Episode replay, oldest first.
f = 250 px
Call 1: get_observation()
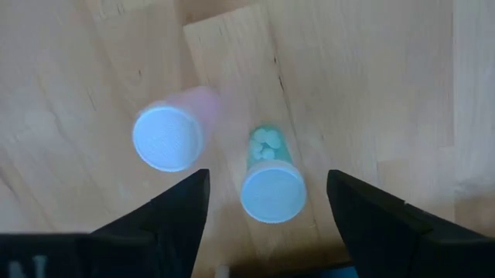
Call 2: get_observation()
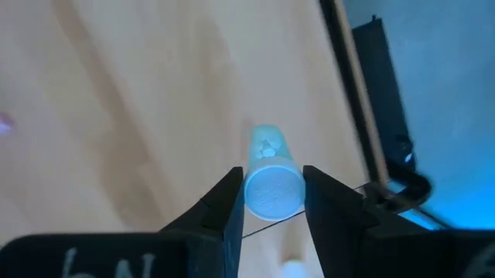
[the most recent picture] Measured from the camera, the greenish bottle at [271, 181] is 9cm away.
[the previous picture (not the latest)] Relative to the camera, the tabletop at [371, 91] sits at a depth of 15cm.
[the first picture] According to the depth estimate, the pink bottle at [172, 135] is 9cm from the camera.
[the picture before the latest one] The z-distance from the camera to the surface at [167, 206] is 7cm.
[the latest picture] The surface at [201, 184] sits 24cm from the camera.
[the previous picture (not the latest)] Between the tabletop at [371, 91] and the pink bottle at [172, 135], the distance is 12cm.
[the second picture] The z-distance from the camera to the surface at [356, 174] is 26cm.
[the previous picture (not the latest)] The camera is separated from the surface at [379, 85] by 14cm.
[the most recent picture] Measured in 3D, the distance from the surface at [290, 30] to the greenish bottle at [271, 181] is 17cm.
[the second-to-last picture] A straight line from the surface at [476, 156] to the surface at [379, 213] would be 14cm long.
